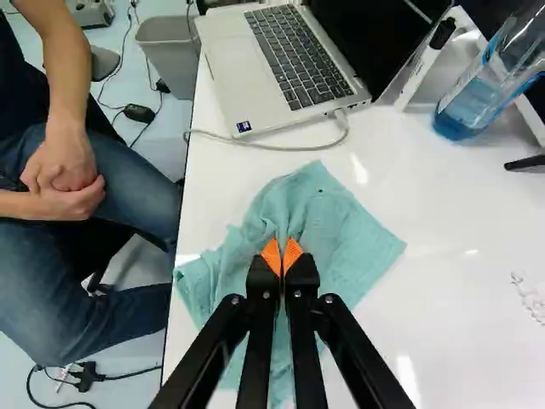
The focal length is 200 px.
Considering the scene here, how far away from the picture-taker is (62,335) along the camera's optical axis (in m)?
0.40

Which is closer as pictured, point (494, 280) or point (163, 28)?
point (494, 280)

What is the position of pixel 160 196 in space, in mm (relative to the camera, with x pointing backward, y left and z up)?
(-508, 301, 40)

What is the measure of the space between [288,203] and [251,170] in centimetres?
8.8

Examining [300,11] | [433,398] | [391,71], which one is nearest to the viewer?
[433,398]

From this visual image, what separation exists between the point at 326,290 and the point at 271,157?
0.18m

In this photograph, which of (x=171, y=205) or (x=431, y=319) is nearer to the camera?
(x=431, y=319)

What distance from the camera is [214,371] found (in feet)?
0.32

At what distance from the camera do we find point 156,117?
134.6cm

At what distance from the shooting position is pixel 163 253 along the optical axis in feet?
3.29

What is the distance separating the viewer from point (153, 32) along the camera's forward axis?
115.7 centimetres

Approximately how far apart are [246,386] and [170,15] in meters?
1.70

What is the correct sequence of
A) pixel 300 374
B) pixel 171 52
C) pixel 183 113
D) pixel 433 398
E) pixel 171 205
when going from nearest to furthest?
pixel 300 374, pixel 433 398, pixel 171 205, pixel 171 52, pixel 183 113

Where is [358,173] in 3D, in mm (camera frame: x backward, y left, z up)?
(-277, -105, 53)

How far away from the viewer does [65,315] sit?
412 mm

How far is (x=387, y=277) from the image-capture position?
0.746 feet

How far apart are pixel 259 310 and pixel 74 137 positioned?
1.692ft

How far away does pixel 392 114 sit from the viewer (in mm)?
317

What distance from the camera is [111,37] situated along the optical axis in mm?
1692

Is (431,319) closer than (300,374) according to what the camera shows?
No

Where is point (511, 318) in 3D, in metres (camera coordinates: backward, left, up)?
(-0.211, -0.249, -0.115)

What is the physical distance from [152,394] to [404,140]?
3.977 feet

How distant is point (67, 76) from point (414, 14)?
0.61 meters
